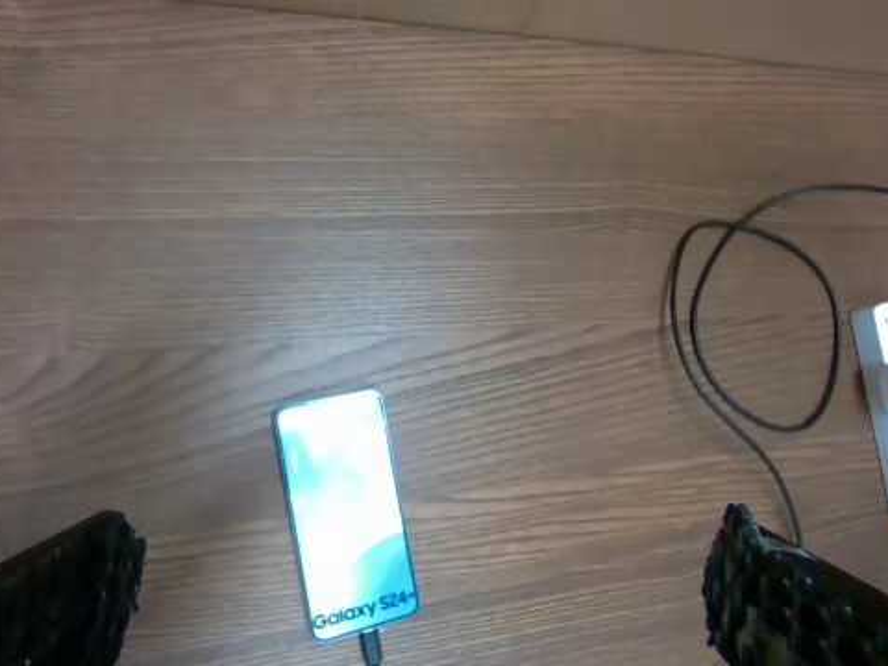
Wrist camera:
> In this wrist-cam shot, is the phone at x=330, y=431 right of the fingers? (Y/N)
N
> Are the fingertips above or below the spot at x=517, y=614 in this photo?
above
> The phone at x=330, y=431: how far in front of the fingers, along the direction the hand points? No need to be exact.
272 mm
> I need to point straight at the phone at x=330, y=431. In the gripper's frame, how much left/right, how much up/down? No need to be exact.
71 mm to the left and 171 mm down
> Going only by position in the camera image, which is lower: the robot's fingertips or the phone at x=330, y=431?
the robot's fingertips
